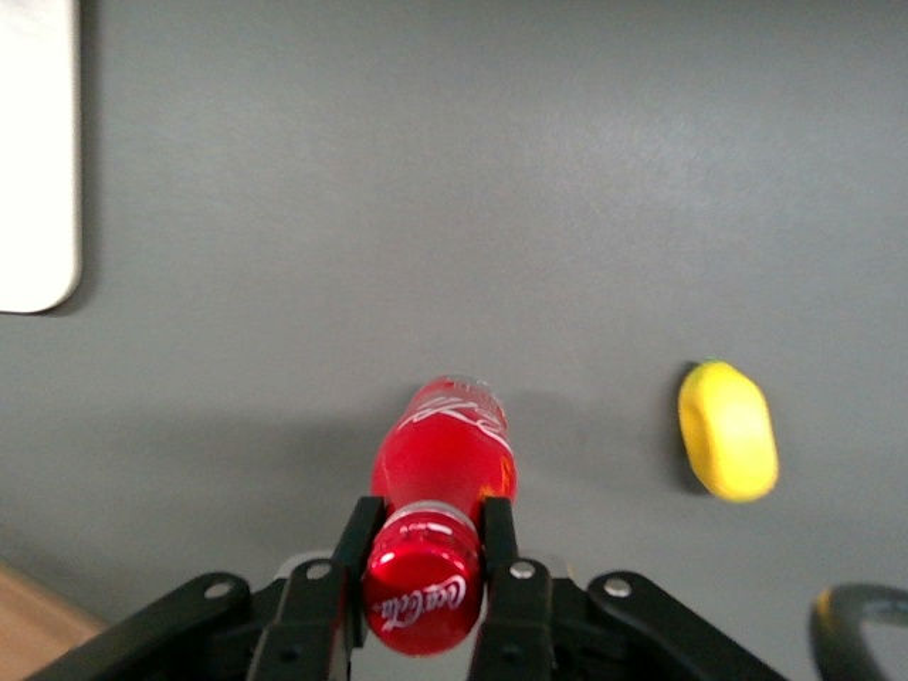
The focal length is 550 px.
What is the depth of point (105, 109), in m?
0.37
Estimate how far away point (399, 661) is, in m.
0.39
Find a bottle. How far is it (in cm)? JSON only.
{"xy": [446, 457], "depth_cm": 16.0}
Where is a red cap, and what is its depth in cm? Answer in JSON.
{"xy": [423, 578], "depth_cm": 11.4}
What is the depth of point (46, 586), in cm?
39.7
